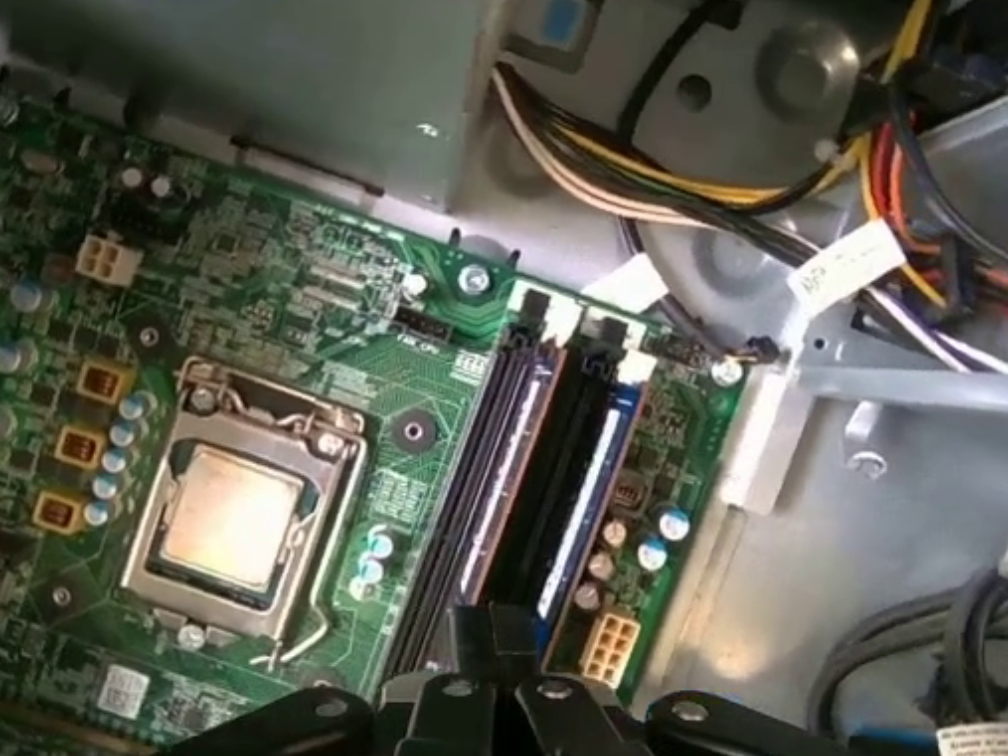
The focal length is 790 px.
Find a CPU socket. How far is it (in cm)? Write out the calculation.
Location: (255, 484)
Edge pixels: (213, 629), (282, 386)
Size in pixels = sqrt((282 - 213)^2 + (629 - 386)^2) = 253 px
True size: about 6.8 cm
Depth = focal length * true size / size in pixels = 790 * 6.8 / 253 = 21.2 cm
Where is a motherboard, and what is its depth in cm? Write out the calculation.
Location: (193, 444)
Edge pixels: (125, 751), (309, 198)
Size in pixels = sqrt((309 - 125)^2 + (751 - 198)^2) = 583 px
True size: about 15.7 cm
Depth = focal length * true size / size in pixels = 790 * 15.7 / 583 = 21.3 cm
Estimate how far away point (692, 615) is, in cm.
23.2
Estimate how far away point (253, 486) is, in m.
0.21
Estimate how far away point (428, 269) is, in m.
0.21
